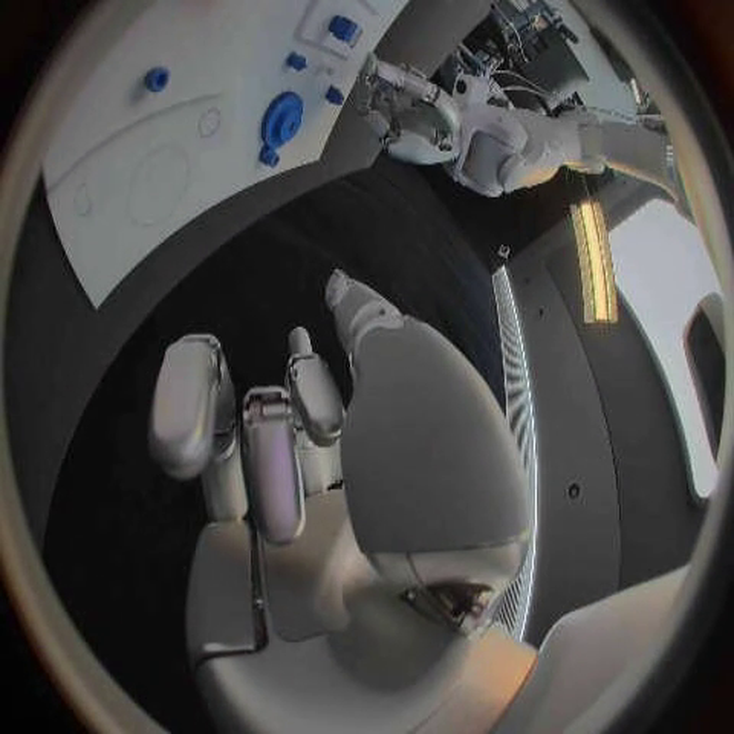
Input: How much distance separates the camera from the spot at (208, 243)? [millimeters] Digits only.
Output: 215
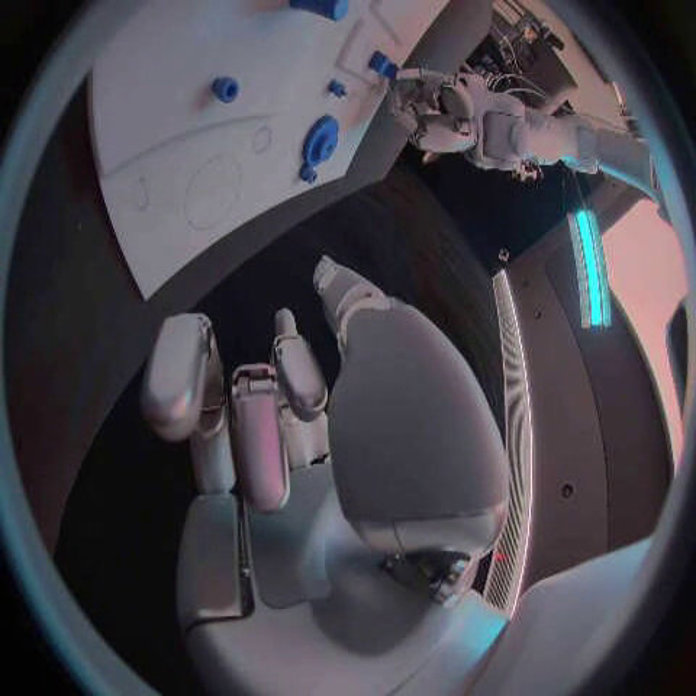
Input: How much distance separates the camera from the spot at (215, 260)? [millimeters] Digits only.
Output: 205
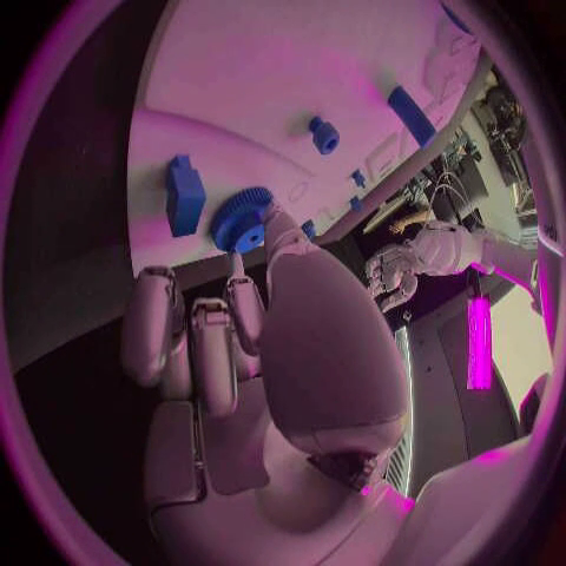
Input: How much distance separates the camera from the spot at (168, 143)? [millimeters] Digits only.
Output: 50
